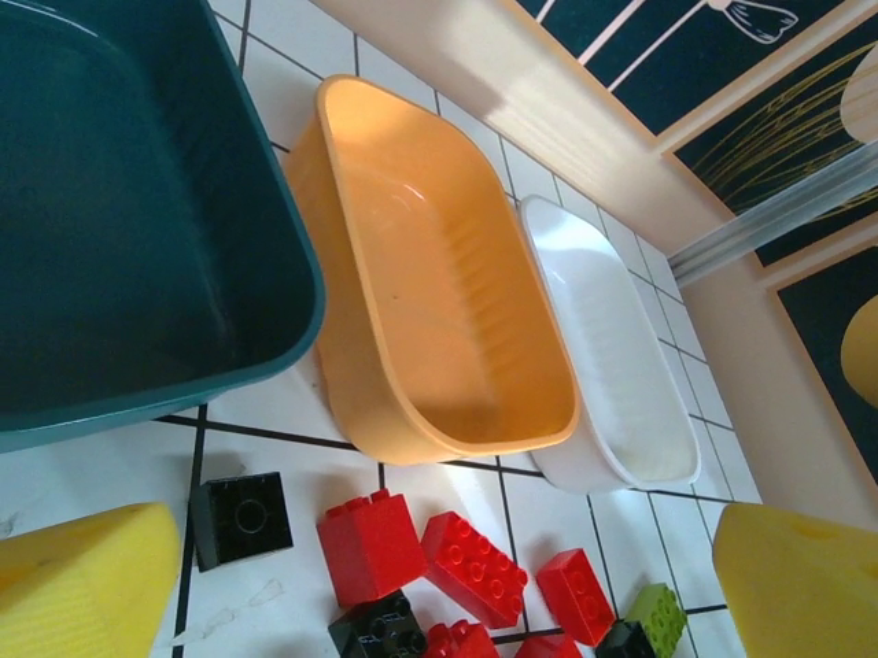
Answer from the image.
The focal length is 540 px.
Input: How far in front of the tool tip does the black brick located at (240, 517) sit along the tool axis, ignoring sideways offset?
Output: 89 mm
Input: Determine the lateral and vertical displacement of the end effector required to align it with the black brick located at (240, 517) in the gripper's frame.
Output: 79 mm to the left, 88 mm down
